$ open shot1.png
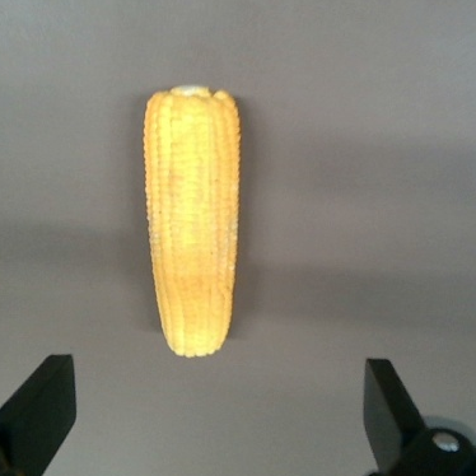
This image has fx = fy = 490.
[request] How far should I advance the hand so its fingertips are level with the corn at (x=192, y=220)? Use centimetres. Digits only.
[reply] 9.5
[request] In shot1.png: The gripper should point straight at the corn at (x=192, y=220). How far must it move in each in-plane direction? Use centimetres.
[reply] 2.1 left, 3.3 up
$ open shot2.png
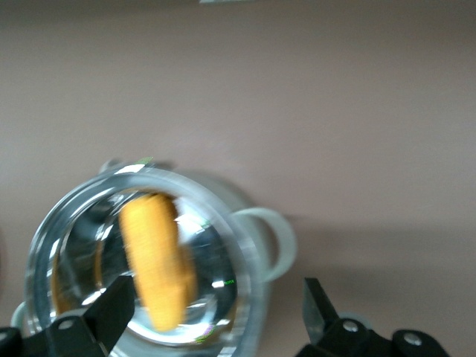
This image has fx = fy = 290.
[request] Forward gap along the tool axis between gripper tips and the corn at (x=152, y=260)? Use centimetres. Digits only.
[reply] 13.1
